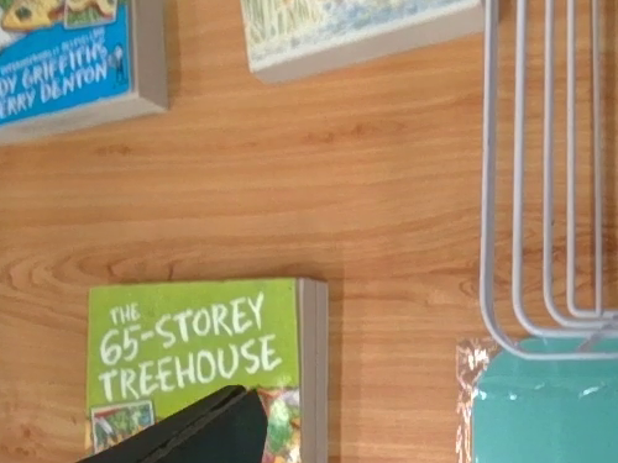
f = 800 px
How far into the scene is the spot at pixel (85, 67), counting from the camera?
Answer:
474 millimetres
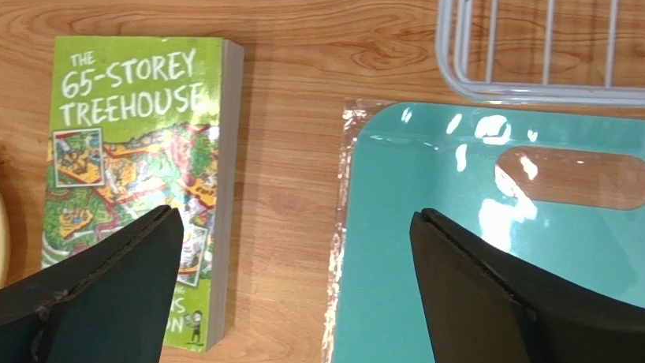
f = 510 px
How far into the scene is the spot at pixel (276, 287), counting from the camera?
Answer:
336 millimetres
